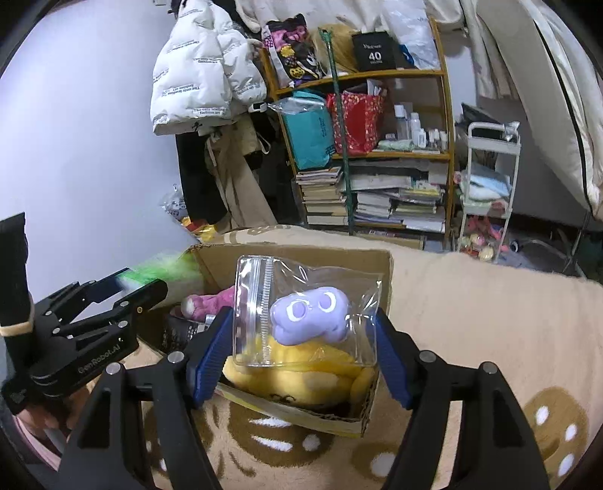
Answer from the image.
Q: Keeping the yellow plush at (301, 381) where it is, which way must the white trolley be moved to reach it, right or left?
A: left
Q: Say whether the pink plush at (211, 302) appears up or down from the yellow plush at (301, 381) in the image.
A: up
Q: Is the purple plush toy too big across to fit between gripper fingers set to 0.04 m? Answer yes or no.
A: No.
Q: Is the pink plush at (211, 302) to the left or right of the white trolley in the image?
A: left
